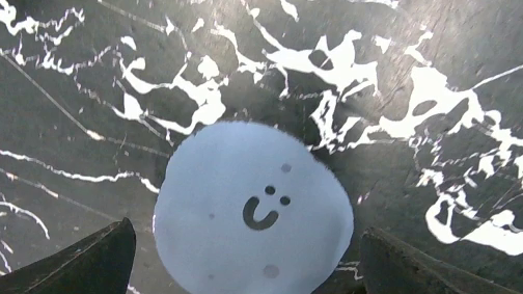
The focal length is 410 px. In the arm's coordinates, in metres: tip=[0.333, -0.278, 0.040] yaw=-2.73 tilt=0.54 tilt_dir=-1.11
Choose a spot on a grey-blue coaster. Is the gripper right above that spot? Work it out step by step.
Grey-blue coaster: pixel (252, 230)
Where the gripper would land: (247, 209)
Offset right in the image: about 0.002 m
Offset up in the image: about -0.010 m
Image right, in the arm's axes = (cos(yaw), sin(yaw)) = (cos(-2.73), sin(-2.73)) = (-0.916, -0.400)
Image up, in the arm's axes = (-sin(yaw), cos(yaw)) = (0.400, -0.916)
Move = offset right * image right + offset up * image up = 0.002 * (-0.916, -0.400) + (-0.010) * (0.400, -0.916) = (-0.006, 0.008) m
New position = tip + move = (0.333, -0.278) + (-0.006, 0.008) = (0.327, -0.270) m
Length of the move = sqrt((-0.006)^2 + 0.008^2) = 0.010 m
Lined up (within 0.02 m)? 0.010 < 0.02, so yes
